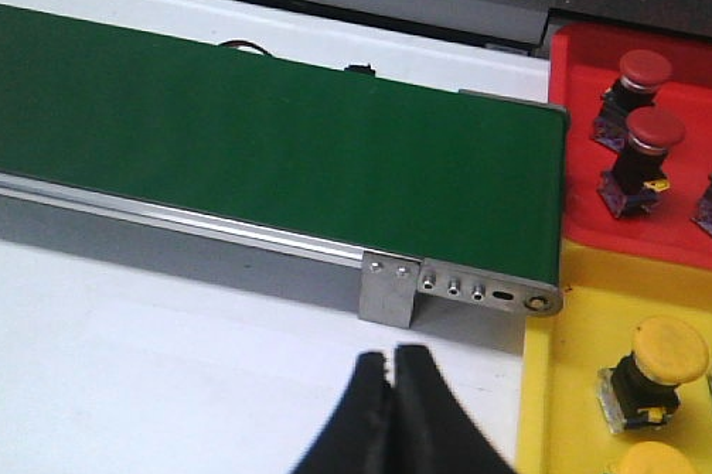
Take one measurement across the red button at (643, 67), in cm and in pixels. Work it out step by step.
Actual size ≈ 3.6 cm
Edges: (620, 59), (670, 76)
Size in pixels = sqrt((670 - 620)^2 + (76 - 59)^2) = 53 px
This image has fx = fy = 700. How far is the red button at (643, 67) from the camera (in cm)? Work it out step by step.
Depth = focal length * actual size / size in pixels = 700 * 3.6 / 53 = 47.5 cm
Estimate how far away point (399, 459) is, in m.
0.093
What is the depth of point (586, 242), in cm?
45.4
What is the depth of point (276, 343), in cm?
42.7
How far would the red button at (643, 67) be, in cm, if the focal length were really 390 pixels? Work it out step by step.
Depth = focal length * actual size / size in pixels = 390 * 3.6 / 53 = 26.5 cm
